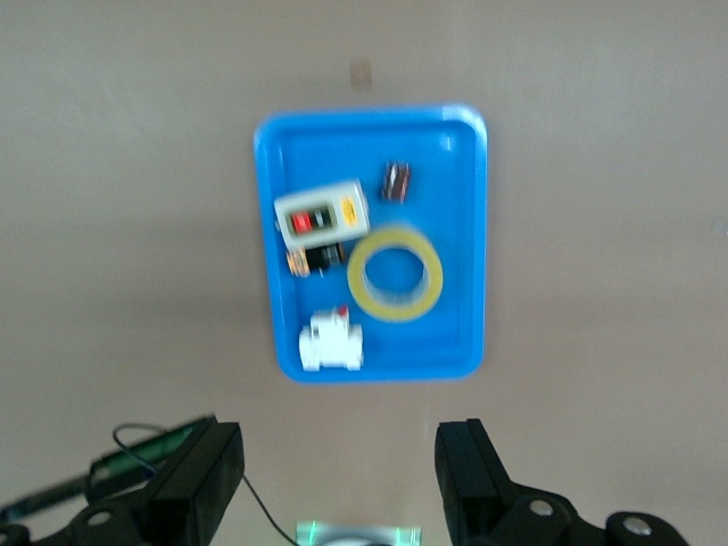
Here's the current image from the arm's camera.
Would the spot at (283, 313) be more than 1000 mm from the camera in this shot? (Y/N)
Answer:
N.
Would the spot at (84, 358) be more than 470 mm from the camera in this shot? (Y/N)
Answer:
Y.
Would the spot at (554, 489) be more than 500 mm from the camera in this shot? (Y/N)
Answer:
Y.
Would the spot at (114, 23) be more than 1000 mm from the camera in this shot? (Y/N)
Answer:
N.
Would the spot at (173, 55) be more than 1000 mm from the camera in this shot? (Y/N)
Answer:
N.
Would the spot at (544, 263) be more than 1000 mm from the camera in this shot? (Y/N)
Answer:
N.
